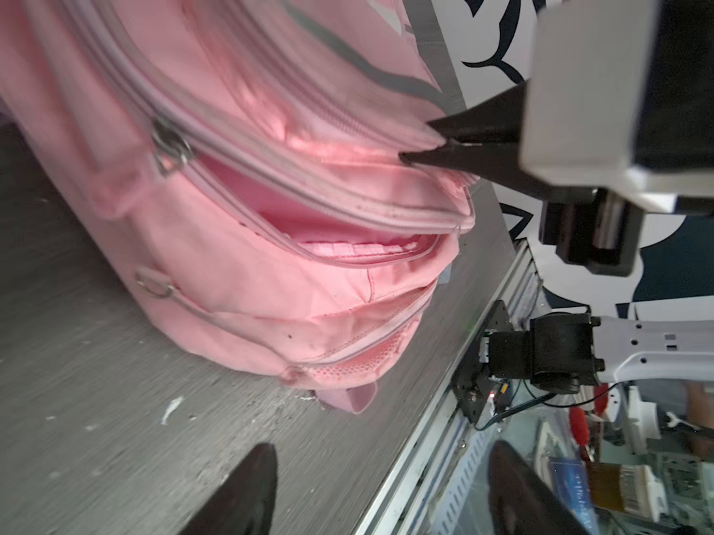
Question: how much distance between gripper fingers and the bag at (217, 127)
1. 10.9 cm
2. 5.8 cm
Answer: 1.

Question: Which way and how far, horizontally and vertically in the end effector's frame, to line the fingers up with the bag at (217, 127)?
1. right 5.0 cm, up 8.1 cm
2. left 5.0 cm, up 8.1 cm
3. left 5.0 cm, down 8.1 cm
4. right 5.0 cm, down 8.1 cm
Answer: 2.

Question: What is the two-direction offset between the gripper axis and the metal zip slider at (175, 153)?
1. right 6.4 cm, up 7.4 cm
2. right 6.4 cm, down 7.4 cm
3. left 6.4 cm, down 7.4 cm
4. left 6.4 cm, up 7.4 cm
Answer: 4.

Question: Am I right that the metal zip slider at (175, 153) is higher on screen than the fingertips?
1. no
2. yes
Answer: 2.

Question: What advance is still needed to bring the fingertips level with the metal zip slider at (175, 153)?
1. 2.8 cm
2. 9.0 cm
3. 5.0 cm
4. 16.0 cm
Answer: 3.

